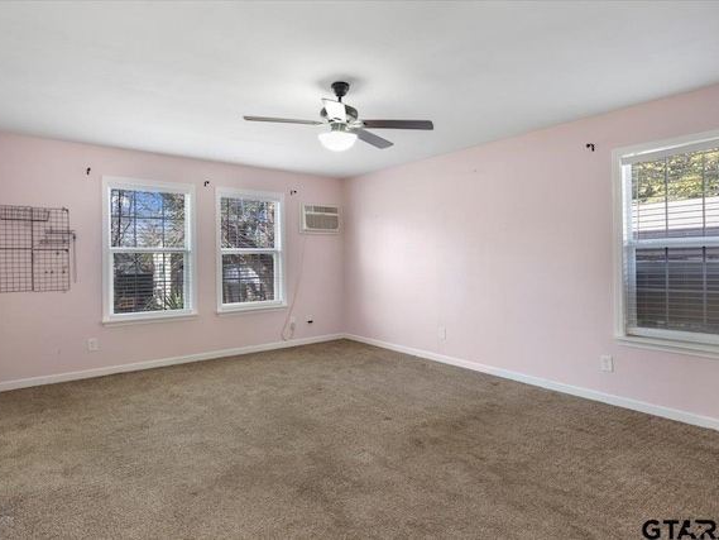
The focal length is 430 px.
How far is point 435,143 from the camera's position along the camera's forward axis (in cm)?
451

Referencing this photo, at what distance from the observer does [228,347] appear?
17.6 feet

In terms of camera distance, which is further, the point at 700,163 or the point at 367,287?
the point at 367,287

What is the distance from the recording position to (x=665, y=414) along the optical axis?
11.0ft

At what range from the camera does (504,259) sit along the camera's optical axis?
4433 mm

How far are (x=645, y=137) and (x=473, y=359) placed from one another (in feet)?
8.57

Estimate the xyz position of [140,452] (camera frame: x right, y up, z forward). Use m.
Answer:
(-1.41, -1.17, 2.72)

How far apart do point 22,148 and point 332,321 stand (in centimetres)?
420

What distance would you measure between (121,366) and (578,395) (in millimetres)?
4573

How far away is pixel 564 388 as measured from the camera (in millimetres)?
3972

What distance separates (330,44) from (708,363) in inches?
134

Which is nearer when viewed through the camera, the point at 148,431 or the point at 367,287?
the point at 148,431

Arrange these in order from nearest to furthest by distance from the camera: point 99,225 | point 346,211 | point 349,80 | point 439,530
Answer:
point 439,530
point 349,80
point 99,225
point 346,211

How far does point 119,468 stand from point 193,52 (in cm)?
250

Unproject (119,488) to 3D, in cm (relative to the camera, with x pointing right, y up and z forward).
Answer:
(-130, -118, 227)

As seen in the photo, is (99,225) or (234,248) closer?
(99,225)

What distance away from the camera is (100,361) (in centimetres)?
445

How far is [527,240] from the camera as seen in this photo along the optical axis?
13.9 ft

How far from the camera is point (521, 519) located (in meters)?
2.05

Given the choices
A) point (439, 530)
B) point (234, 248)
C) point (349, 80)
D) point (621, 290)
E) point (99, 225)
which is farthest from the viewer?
point (234, 248)

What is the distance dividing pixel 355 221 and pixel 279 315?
175 cm

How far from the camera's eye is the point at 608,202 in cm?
366

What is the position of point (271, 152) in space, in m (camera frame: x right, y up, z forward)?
(-1.00, 1.33, 4.80)
